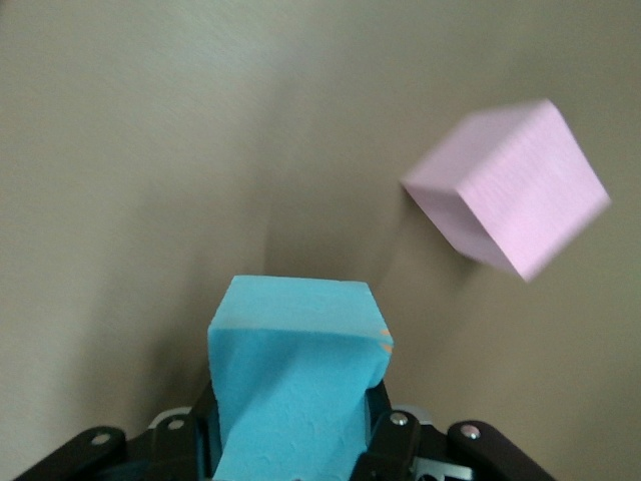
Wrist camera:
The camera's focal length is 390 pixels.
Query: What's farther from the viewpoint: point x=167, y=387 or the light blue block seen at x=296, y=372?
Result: That's point x=167, y=387.
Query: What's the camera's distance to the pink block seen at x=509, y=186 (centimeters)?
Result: Around 17.3 centimeters.
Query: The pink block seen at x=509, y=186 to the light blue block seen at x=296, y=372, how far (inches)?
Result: Somewhere around 4.9 inches.
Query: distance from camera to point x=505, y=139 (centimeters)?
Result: Close to 18.3 centimeters.
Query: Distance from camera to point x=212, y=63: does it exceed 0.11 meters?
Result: yes
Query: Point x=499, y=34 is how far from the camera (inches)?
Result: Looks like 8.6 inches.
